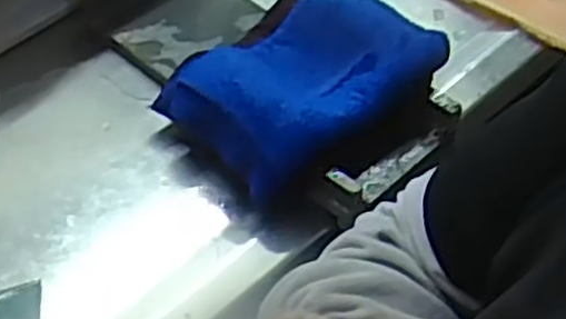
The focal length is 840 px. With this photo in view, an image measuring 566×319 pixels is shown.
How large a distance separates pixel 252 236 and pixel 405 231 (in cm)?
12.2

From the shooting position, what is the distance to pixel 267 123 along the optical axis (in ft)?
1.654

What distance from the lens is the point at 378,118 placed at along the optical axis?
518mm

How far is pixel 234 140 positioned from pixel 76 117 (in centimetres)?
11.2

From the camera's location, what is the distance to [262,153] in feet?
1.655

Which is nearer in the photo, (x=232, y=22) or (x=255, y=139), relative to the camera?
(x=255, y=139)

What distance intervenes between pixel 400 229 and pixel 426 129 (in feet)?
0.447

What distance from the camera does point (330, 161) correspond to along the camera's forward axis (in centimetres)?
50.4

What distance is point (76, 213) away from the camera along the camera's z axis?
1.655 ft

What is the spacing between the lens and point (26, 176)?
50.7 cm

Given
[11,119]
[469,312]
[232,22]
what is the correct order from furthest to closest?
[232,22], [11,119], [469,312]

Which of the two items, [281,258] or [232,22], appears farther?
[232,22]

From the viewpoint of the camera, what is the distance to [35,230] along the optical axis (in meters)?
0.490

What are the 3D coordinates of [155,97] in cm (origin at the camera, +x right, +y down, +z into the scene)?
(-8.3, -4.0, 53.9)

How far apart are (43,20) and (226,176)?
0.617ft

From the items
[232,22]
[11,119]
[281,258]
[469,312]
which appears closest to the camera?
[469,312]

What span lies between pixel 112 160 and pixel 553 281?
0.310m

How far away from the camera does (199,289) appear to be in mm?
473

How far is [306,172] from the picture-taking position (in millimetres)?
502

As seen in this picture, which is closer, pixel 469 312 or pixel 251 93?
pixel 469 312

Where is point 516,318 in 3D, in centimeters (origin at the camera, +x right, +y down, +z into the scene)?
(8.5, 5.8, 30.8)

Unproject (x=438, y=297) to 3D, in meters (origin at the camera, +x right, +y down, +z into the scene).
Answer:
(0.071, 0.063, 0.386)

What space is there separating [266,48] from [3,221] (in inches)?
7.63
